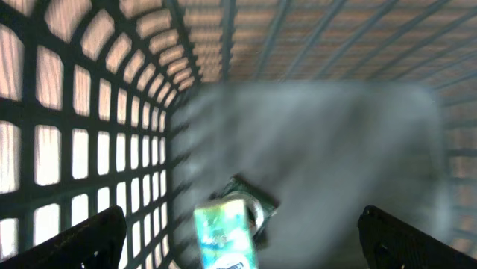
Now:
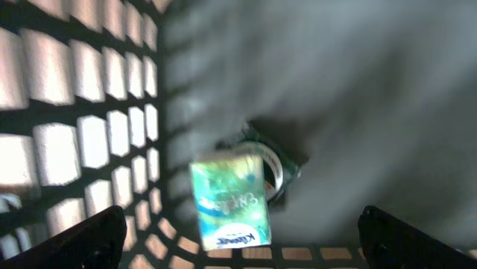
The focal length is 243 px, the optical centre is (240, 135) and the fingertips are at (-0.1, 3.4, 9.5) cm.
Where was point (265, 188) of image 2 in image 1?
[250, 226]
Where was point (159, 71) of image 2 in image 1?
[166, 146]
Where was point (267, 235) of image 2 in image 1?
[254, 263]
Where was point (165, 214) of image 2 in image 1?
[173, 256]
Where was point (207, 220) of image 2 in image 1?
[208, 253]
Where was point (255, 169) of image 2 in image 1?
[240, 209]
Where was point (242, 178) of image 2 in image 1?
[231, 217]
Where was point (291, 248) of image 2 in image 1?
out of view
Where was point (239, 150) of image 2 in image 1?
[227, 197]
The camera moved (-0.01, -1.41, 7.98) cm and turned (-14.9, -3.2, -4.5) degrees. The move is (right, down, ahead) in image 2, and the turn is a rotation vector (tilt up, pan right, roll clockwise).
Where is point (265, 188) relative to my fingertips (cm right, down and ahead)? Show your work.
Match in image 1: (250, 226)
Lens distortion: small
Without the rotation = (250, 226) rotated by (14.9, 3.2, 4.5) degrees = (258, 160)
Disparity in y = 160 - 188 = -28 px
Pixels from centre = 160 - 135 = 25 px
Depth = (focal length * move down - pixels from centre * move ahead) / disparity = (243 * (-1.41) - 25 * 7.98) / (-28) = (-342.63 - 199.5) / (-28) = -542.13 / (-28) = 19.4 cm
Right of the camera = (x - centre x) * depth / focal length = (265 - 240) * 19.4 / 243 = 2.0 cm
Down from the camera = (y - centre y) * depth / focal length = (188 - 135) * 19.4 / 243 = 4.2 cm
From the fingertips = (right, down, depth) - fingertips = (2.0, 4.2, 19.4) - (-0.1, 3.4, 9.5) = (2.1, 0.8, 9.9) cm
Would closing now pinch that exact spot? no
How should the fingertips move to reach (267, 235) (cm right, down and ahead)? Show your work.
Match in image 1: (254, 263)
Lens distortion: small
Without the rotation = (254, 263) rotated by (14.9, 3.2, 4.5) degrees = (259, 192)
Disparity in y = 192 - 235 = -43 px
Pixels from centre = 192 - 135 = 57 px
Depth = (focal length * move down - pixels from centre * move ahead) / disparity = (243 * (-1.41) - 57 * 7.98) / (-43) = (-342.63 - 454.86) / (-43) = -797.49 / (-43) = 18.5 cm
Right of the camera = (x - centre x) * depth / focal length = (267 - 240) * 18.5 / 243 = 2.1 cm
Down from the camera = (y - centre y) * depth / focal length = (235 - 135) * 18.5 / 243 = 7.6 cm
From the fingertips = (right, down, depth) - fingertips = (2.1, 7.6, 18.5) - (-0.1, 3.4, 9.5) = (2.2, 4.2, 9.0) cm
Would closing now pinch that exact spot? no
